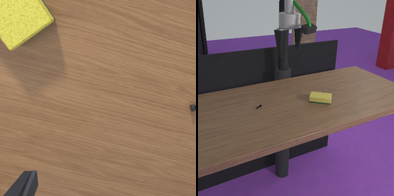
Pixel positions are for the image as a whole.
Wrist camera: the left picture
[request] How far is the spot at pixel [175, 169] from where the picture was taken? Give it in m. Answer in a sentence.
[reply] From the lens, the spot at pixel [175, 169] is about 0.379 m away.
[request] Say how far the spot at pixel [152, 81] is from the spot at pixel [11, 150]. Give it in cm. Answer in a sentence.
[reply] Measured in 3D, the distance from the spot at pixel [152, 81] to the spot at pixel [11, 150] is 23.0 cm.
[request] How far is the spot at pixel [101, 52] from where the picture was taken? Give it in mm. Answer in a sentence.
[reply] Looking through the camera, the spot at pixel [101, 52] is about 317 mm away.
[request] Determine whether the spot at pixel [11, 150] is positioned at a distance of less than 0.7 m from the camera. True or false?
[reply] true
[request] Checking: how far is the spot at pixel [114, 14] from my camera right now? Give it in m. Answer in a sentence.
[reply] The distance between the lens and the spot at pixel [114, 14] is 0.301 m.
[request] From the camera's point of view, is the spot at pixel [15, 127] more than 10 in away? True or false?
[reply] true
